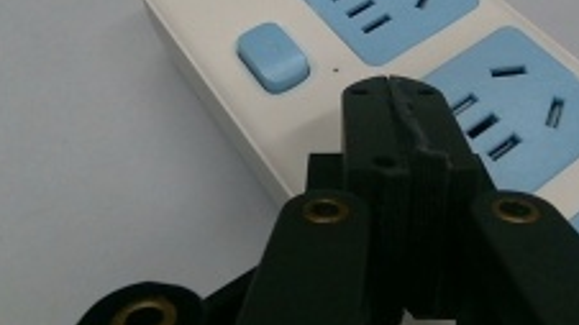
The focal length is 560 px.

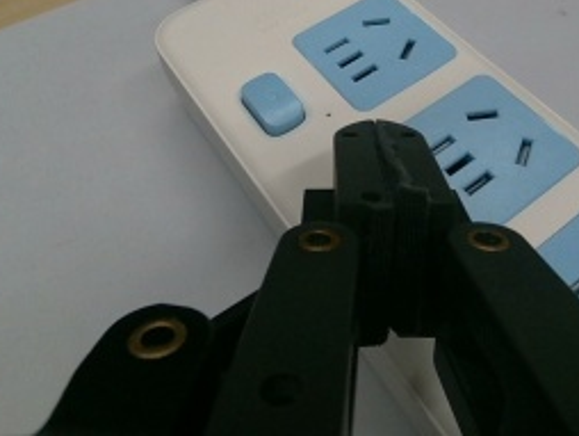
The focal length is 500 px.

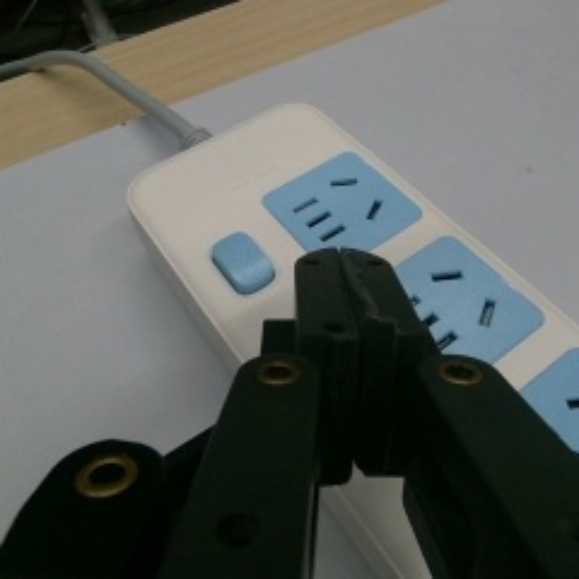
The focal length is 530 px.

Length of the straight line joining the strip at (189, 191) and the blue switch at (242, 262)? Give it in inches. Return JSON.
{"value_in": 1.3}
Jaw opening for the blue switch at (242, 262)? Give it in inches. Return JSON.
{"value_in": 0.5}
